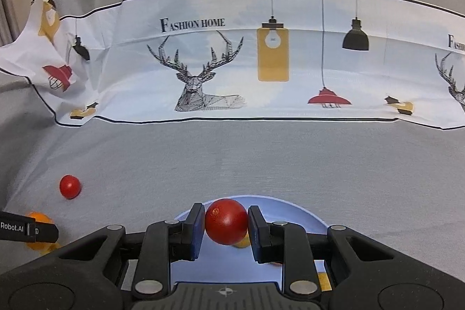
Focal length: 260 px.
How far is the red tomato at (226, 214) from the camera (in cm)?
13.3
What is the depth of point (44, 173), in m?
0.345
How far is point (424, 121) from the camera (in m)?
0.378
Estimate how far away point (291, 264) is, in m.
0.069
